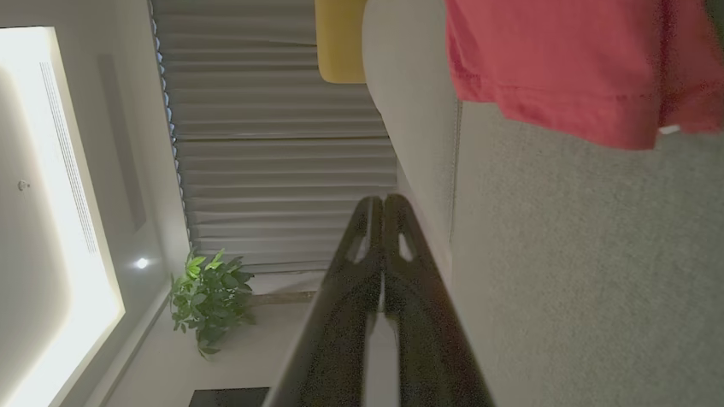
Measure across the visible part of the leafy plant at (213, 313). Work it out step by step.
True span ~ 75.2 cm
Opposite edges: (206, 258), (219, 349)
Apparent span = sqrt((219 - 206)**2 + (349 - 258)**2) = 92 px
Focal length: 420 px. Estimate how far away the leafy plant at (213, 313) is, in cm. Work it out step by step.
Distance from the camera = focal length * true span / apparent span = 420 * 75.2 / 92 = 343.3 cm
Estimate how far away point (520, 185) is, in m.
0.254
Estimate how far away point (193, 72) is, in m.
3.560
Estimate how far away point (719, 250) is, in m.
0.128
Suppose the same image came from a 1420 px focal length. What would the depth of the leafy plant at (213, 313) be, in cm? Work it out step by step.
Distance from the camera = focal length * true span / apparent span = 1420 * 75.2 / 92 = 1160.7 cm
